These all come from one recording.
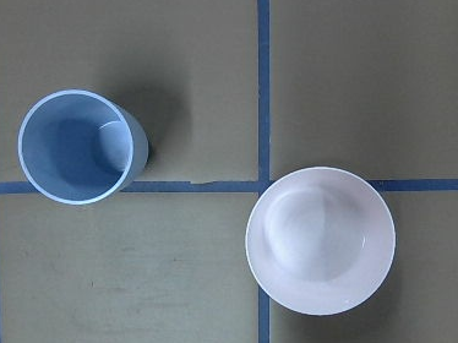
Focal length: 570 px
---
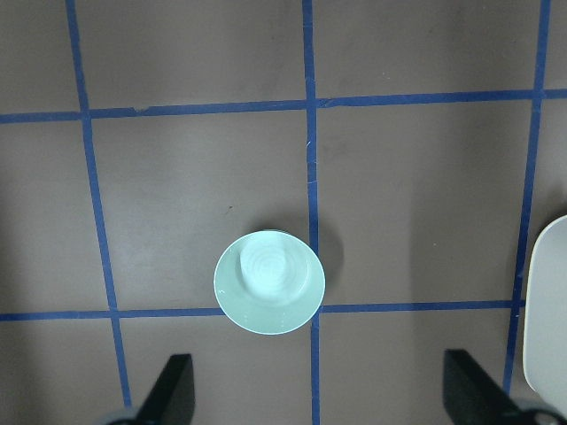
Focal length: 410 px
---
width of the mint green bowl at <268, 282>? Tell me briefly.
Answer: Around 12.0 centimetres, I'd say.
